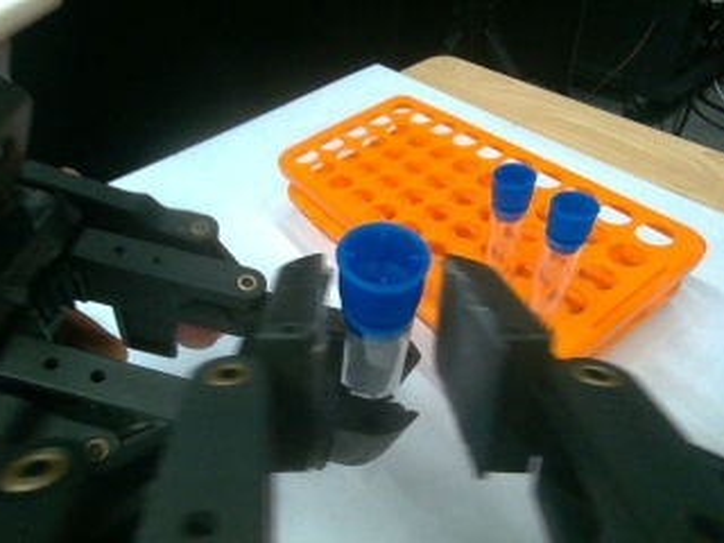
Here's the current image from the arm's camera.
Q: Along the viewing direction, how far away is the blue cap at (381,277)? Tell me briefly.
A: Approximately 7.8cm.
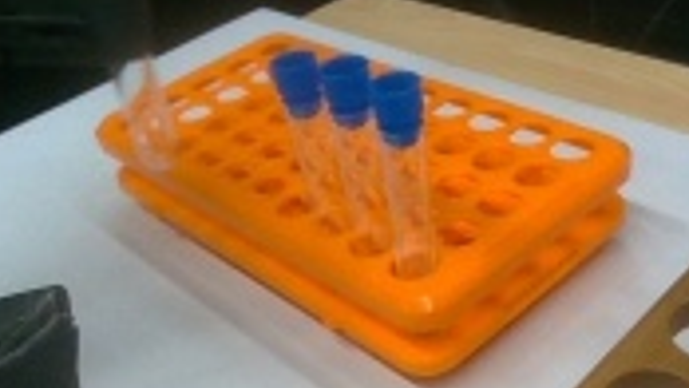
Q: Along the viewing direction, how far away is the orange rack at (524,223)? Tell me briefly.
A: Approximately 30.6cm.
